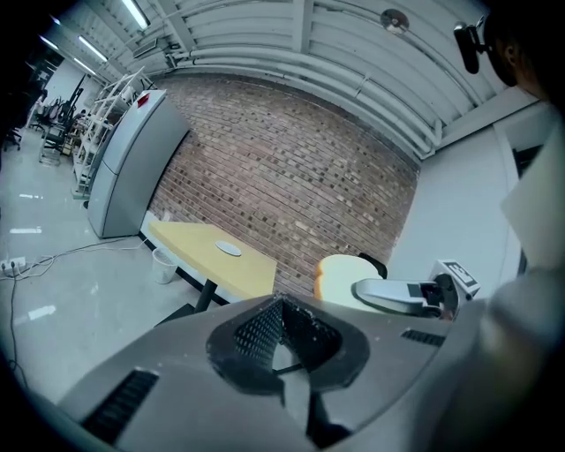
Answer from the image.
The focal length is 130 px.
the small bin at (161, 263) distance to camera (meters) ... 0.90
pixel (228, 145) distance from lens (meters) ... 1.23
estimated depth of pixel (326, 113) (meters) ... 1.23
pixel (386, 202) camera distance (meters) ... 1.23
range to pixel (373, 175) (meters) ... 1.23
depth at pixel (282, 155) (meters) ... 1.23
depth at pixel (381, 195) (meters) ... 1.23
real distance pixel (282, 155) to pixel (373, 175) (meters) ... 0.99
